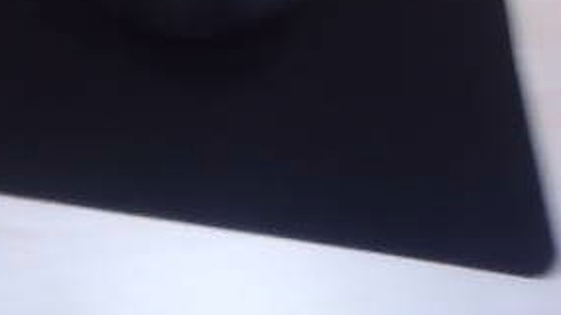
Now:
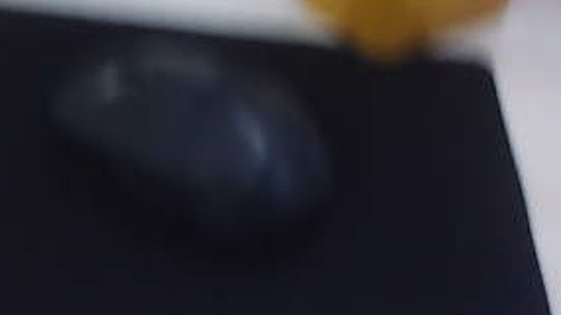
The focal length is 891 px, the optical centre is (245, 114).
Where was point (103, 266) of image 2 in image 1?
[44, 61]
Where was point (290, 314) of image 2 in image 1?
[255, 123]
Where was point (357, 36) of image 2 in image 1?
out of view
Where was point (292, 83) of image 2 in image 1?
out of view
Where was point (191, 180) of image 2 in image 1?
out of view
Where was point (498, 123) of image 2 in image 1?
out of view
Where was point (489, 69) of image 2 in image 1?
out of view
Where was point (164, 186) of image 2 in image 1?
out of view
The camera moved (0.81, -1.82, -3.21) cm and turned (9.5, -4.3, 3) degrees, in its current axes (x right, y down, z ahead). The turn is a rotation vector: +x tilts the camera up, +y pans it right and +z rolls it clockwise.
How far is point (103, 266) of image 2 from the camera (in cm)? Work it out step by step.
Same point in image 1: (44, 61)
Lens distortion: small
With the camera's turn undone = (44, 61) rotated by (-9.5, 4.3, -3) degrees = (114, 218)
Disparity in y = 218 − 266 = -48 px
Pixels from centre = 218 − 114 = 104 px
Depth = (focal length × move down − pixels from centre × move ahead) ÷ disparity = (891 × (-1.82) − 104 × (-3.21)) ÷ (-48) = (-1621.62 − (-333.84)) ÷ (-48) = -1287.78 ÷ (-48) = 26.8 cm
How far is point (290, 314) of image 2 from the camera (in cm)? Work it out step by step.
Same point in image 1: (255, 123)
Lens distortion: small
With the camera's turn undone = (255, 123) rotated by (-9.5, 4.3, -3) degrees = (327, 270)
Disparity in y = 270 − 314 = -44 px
Pixels from centre = 270 − 114 = 156 px
Depth = (focal length × move down − pixels from centre × move ahead) ÷ disparity = (891 × (-1.82) − 156 × (-3.21)) ÷ (-44) = (-1621.62 − (-500.76)) ÷ (-44) = -1120.86 ÷ (-44) = 25.5 cm
